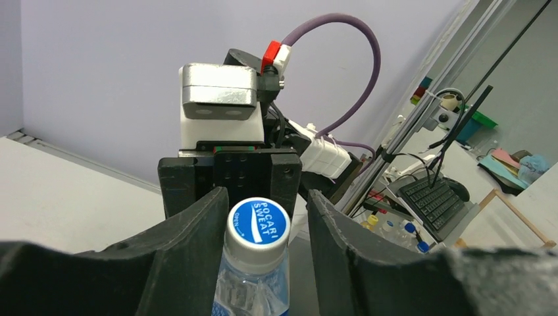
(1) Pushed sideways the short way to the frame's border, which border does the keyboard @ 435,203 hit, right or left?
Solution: right
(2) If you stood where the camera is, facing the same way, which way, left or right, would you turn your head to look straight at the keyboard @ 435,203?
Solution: right
